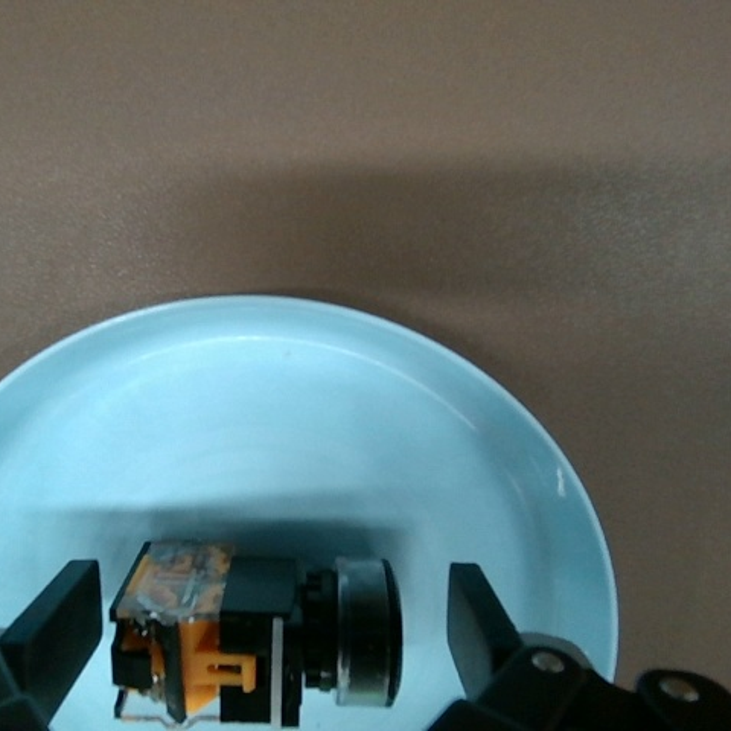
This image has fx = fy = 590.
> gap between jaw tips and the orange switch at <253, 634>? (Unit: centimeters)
3.2
